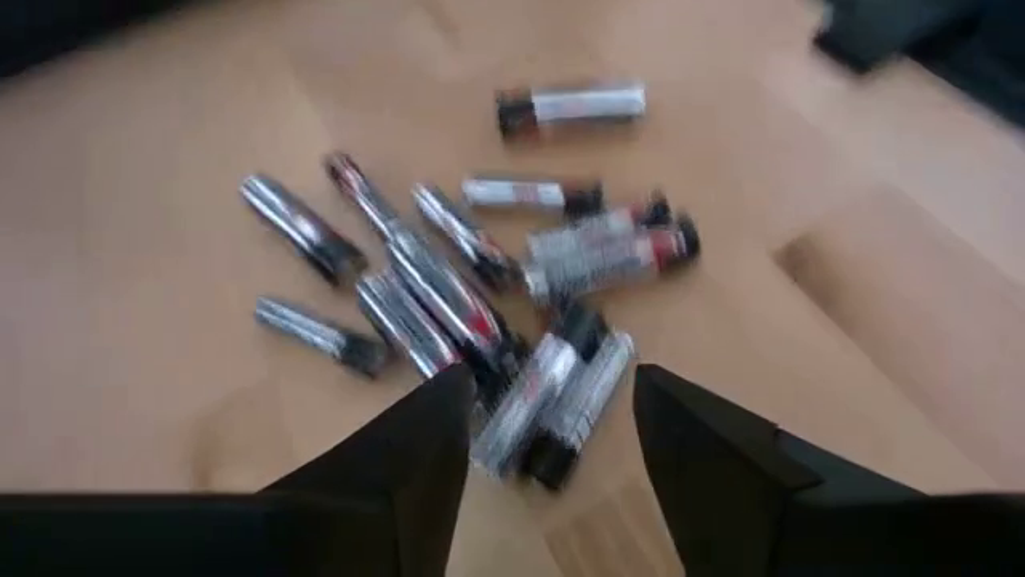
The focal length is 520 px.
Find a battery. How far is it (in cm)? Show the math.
Pixel: (535, 109)
Edges: (497, 115), (644, 104)
Apparent size = sqrt((644 - 497)^2 + (115 - 104)^2) = 147 px
Physical size ≈ 5.0 cm
Depth = focal length * physical size / apparent size = 520 * 5.0 / 147 = 17.7 cm
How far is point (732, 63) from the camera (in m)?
0.19
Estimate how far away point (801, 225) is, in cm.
15.3
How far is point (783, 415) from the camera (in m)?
0.13
